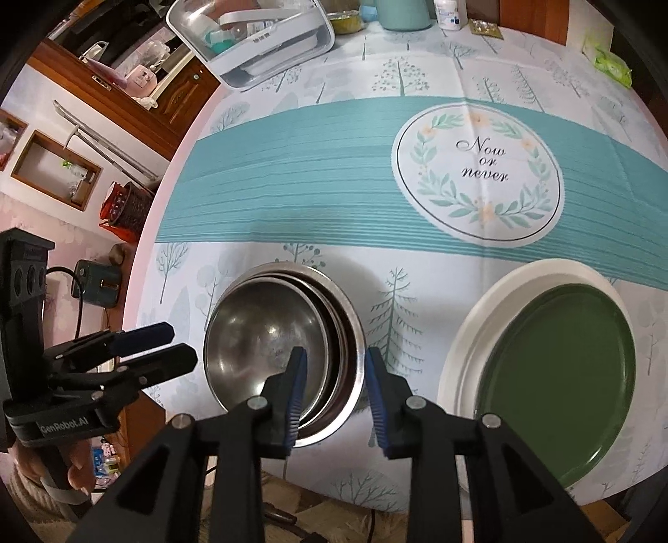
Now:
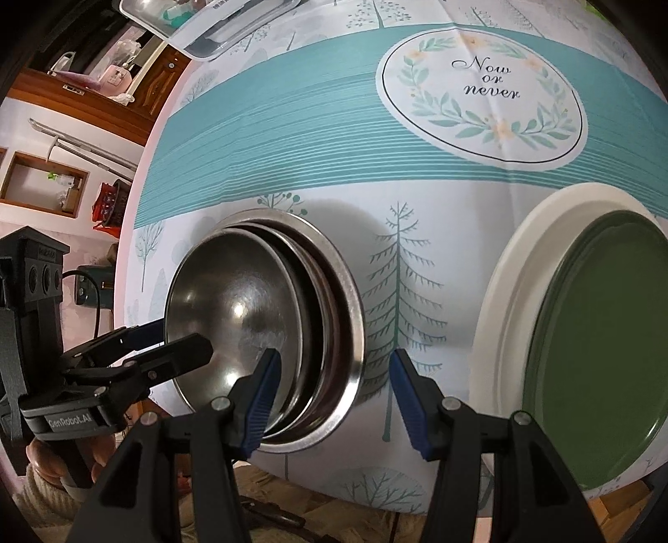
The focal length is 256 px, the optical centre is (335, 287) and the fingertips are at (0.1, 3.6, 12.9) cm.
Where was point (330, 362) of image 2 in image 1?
[340, 382]
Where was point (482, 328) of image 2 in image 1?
[448, 366]
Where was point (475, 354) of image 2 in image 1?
[442, 383]
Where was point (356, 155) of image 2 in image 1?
[368, 223]
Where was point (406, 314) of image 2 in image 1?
[394, 352]
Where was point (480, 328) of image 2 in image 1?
[447, 365]
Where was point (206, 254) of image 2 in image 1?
[248, 290]
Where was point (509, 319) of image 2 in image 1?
[469, 360]
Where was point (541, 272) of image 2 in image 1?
[499, 327]
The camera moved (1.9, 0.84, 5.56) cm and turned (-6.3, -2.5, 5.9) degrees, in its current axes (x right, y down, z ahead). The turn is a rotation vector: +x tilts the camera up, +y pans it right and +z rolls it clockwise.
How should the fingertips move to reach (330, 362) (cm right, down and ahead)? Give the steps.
Same point in image 1: (340, 382)
Lens distortion: small
With the camera's turn undone = (340, 382) rotated by (6.3, 2.5, -5.9) degrees = (359, 350)
Disparity in x = 359 - 330 = 29 px
Pixels from centre = 359 - 335 = 24 px
Depth = (focal length * move right - pixels from centre * move ahead) / disparity = (256 * 1.9 - 24 * 5.56) / 29 = (486.4 - 133.44) / 29 = 352.96 / 29 = 12.2 cm
Right of the camera = (x - centre x) * depth / focal length = (330 - 335) * 12.2 / 256 = -0.2 cm
Down from the camera = (y - centre y) * depth / focal length = (362 - 287) * 12.2 / 256 = 3.6 cm
From the fingertips = (right, down, depth) - fingertips = (-0.2, 3.6, 12.2) - (0.1, 3.6, 12.9) = (-0.3, 0.0, -0.7) cm
Between the fingers? yes
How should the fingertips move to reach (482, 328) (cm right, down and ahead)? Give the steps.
Same point in image 1: (448, 366)
Lens distortion: too large to triangulate
Estimated depth ~ 12.1 cm
Right of the camera ~ 8.0 cm
Down from the camera ~ 2.2 cm
From the fingertips = (right, down, depth) - fingertips = (8.0, 2.2, 12.1) - (0.1, 3.6, 12.9) = (7.9, -1.4, -0.8) cm
Between the fingers? no
